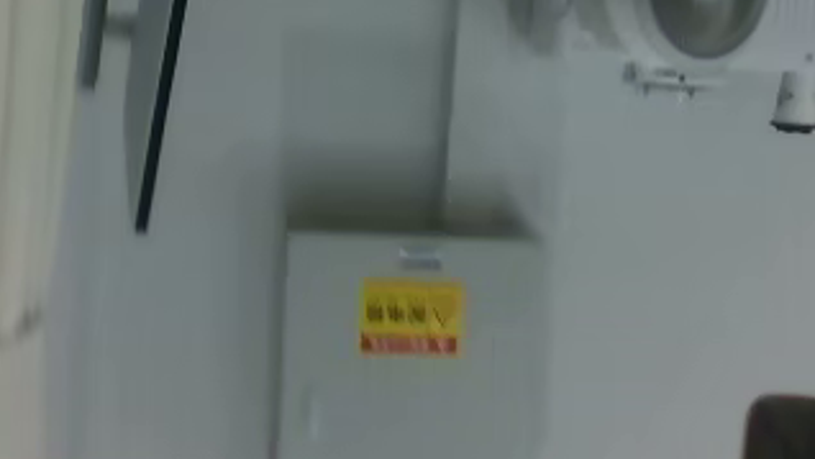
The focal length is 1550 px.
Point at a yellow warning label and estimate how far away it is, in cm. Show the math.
Location: (411, 316)
Endpoints: (362, 314), (462, 319)
Size in pixels = √((462 − 362)² + (319 − 314)²) = 100 px
Real size ≈ 13.8 cm
Depth = focal length × real size / size in pixels = 1550 × 13.8 / 100 = 213.9 cm
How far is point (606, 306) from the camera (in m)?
2.18
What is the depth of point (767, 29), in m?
2.00
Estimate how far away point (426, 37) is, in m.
2.13
